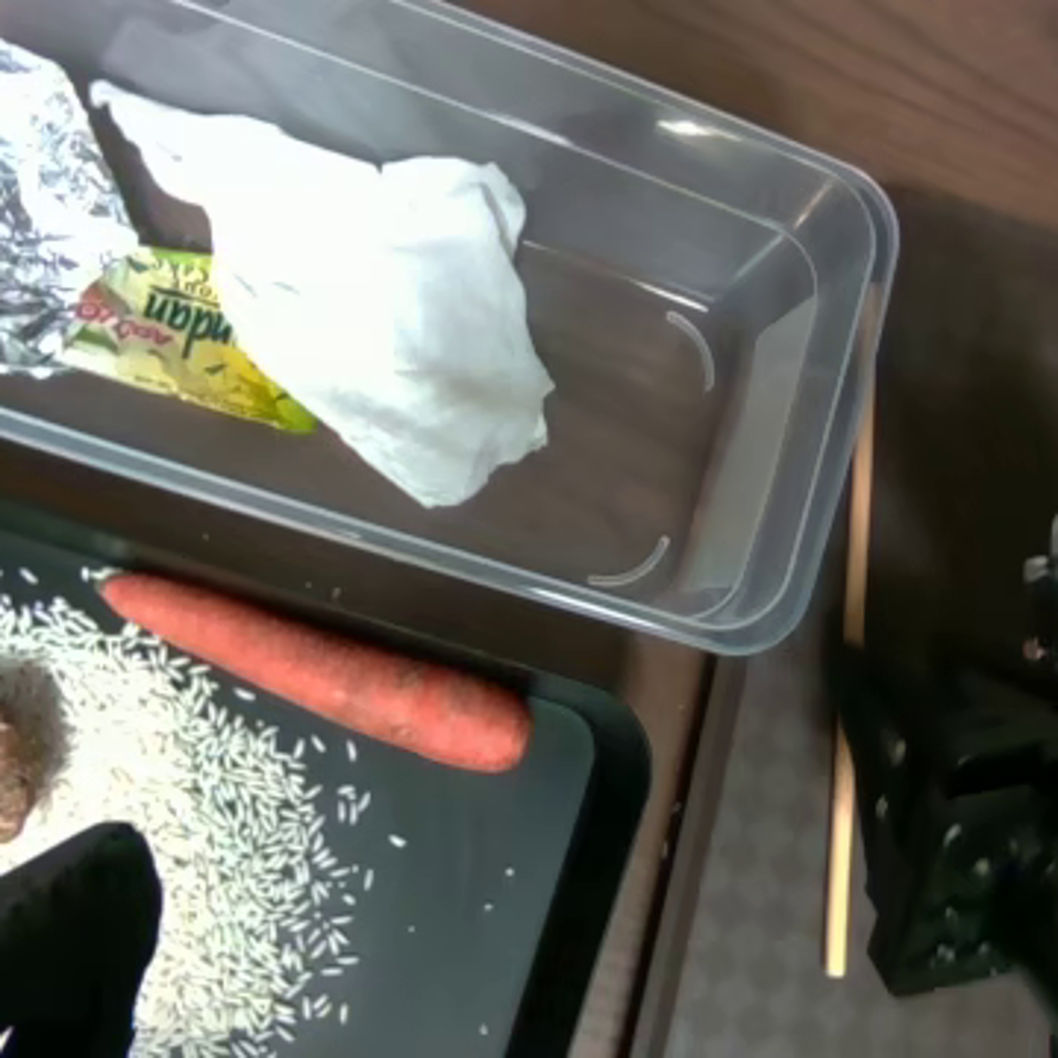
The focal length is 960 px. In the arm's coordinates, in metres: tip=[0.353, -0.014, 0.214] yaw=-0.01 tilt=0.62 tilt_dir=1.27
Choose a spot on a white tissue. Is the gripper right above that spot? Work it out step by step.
White tissue: pixel (365, 283)
Going straight down, the gripper lands at: (478, 726)
Offset right in the image ≈ -0.038 m
Offset up in the image ≈ 0.134 m
Image right, in the arm's axes = (cos(yaw), sin(yaw)) = (cos(-0.01), sin(-0.01)) = (1.000, -0.010)
Image up, in the arm's axes = (-sin(yaw), cos(yaw)) = (0.010, 1.000)
Move = offset right * image right + offset up * image up = -0.038 * (1.000, -0.010) + 0.134 * (0.010, 1.000) = (-0.037, 0.134) m
Goal = tip + move = (0.353, -0.014) + (-0.037, 0.134) = (0.316, 0.120) m
Length of the move = sqrt((-0.037)^2 + 0.134^2) = 0.139 m
Lined up (within 0.02 m)? 0.139 >= 0.02, so no
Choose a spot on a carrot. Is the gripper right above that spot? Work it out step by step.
Carrot: pixel (412, 703)
Going straight down, the gripper lands at: (478, 726)
Offset right in the image ≈ -0.020 m
Offset up in the image ≈ 0.007 m
Image right, in the arm's axes = (cos(yaw), sin(yaw)) = (cos(-0.01), sin(-0.01)) = (1.000, -0.010)
Image up, in the arm's axes = (-sin(yaw), cos(yaw)) = (0.010, 1.000)
Move = offset right * image right + offset up * image up = -0.020 * (1.000, -0.010) + 0.007 * (0.010, 1.000) = (-0.020, 0.007) m
Goal = tip + move = (0.353, -0.014) + (-0.020, 0.007) = (0.333, -0.007) m
Length of the move = sqrt((-0.020)^2 + 0.007^2) = 0.021 m
Lined up (within 0.02 m)? 0.021 >= 0.02, so no
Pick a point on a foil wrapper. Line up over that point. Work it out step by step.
Foil wrapper: pixel (7, 230)
Going straight down, the gripper lands at: (478, 726)
Offset right in the image ≈ -0.143 m
Offset up in the image ≈ 0.146 m
Image right, in the arm's axes = (cos(yaw), sin(yaw)) = (cos(-0.01), sin(-0.01)) = (1.000, -0.010)
Image up, in the arm's axes = (-sin(yaw), cos(yaw)) = (0.010, 1.000)
Move = offset right * image right + offset up * image up = -0.143 * (1.000, -0.010) + 0.146 * (0.010, 1.000) = (-0.142, 0.147) m
Goal = tip + move = (0.353, -0.014) + (-0.142, 0.147) = (0.211, 0.133) m
Length of the move = sqrt((-0.142)^2 + 0.147^2) = 0.204 m
Already lined up (within 0.02 m)? 0.204 >= 0.02, so no
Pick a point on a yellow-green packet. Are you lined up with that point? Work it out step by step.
Yellow-green packet: pixel (151, 339)
Going straight down, the gripper lands at: (478, 726)
Offset right in the image ≈ -0.102 m
Offset up in the image ≈ 0.116 m
Image right, in the arm's axes = (cos(yaw), sin(yaw)) = (cos(-0.01), sin(-0.01)) = (1.000, -0.010)
Image up, in the arm's axes = (-sin(yaw), cos(yaw)) = (0.010, 1.000)
Move = offset right * image right + offset up * image up = -0.102 * (1.000, -0.010) + 0.116 * (0.010, 1.000) = (-0.101, 0.117) m
Goal = tip + move = (0.353, -0.014) + (-0.101, 0.117) = (0.252, 0.103) m
Length of the move = sqrt((-0.101)^2 + 0.117^2) = 0.155 m
Lined up (within 0.02 m)? 0.155 >= 0.02, so no
